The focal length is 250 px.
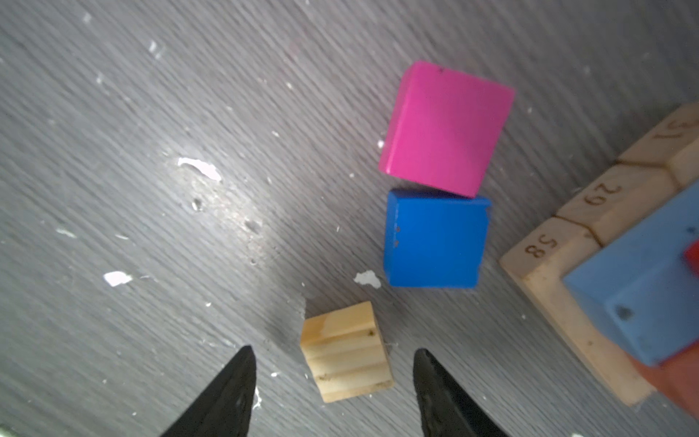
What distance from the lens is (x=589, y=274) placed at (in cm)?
7.4

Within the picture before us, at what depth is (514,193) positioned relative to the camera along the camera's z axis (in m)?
0.09

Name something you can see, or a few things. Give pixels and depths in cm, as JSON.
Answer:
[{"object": "dark blue cube", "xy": [435, 239], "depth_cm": 7.8}, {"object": "glossy magenta cube", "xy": [446, 128], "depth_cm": 6.9}]

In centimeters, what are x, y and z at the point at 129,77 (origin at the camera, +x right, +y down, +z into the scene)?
(-6.9, -4.4, 8.1)

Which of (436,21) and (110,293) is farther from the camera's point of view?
(110,293)

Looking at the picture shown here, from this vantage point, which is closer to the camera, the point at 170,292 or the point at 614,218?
the point at 614,218

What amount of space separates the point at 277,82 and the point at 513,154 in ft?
0.27

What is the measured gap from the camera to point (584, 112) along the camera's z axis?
0.257 feet

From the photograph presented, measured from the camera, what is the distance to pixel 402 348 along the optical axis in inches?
4.14

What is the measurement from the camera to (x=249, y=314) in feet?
0.34

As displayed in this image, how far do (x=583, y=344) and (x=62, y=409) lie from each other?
0.770ft

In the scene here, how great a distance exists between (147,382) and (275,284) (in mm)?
83

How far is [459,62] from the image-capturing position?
3.00 inches

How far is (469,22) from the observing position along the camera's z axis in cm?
7.3

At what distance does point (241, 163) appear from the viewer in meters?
0.09

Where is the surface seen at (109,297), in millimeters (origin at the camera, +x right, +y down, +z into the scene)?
(-97, 31, 104)

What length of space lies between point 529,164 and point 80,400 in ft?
0.73
